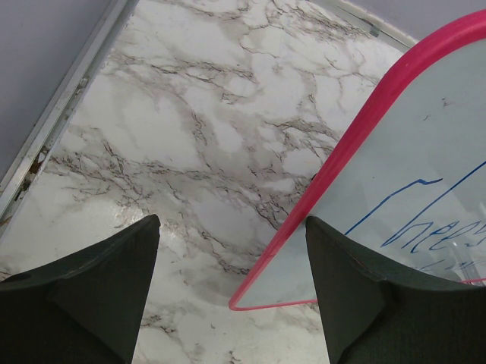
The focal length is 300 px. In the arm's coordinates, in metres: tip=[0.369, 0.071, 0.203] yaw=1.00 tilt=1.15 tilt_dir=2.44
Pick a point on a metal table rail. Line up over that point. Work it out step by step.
Metal table rail: pixel (61, 106)
Going straight down, the gripper lands at: (190, 245)
Gap right in the image ≈ -0.151 m
Gap up in the image ≈ 0.150 m
Image right, in the arm's axes = (cos(yaw), sin(yaw)) = (cos(1.00), sin(1.00)) = (0.540, 0.841)
Image up, in the arm's axes = (-sin(yaw), cos(yaw)) = (-0.841, 0.540)
Move = gap right * image right + gap up * image up = -0.151 * (0.540, 0.841) + 0.150 * (-0.841, 0.540) = (-0.208, -0.046) m
Target = tip + move = (0.369, 0.071) + (-0.208, -0.046) = (0.161, 0.025) m
Length of the move = sqrt((-0.208)^2 + (-0.046)^2) = 0.213 m
Lined up to begin with (within 0.02 m)? 0.213 >= 0.02, so no
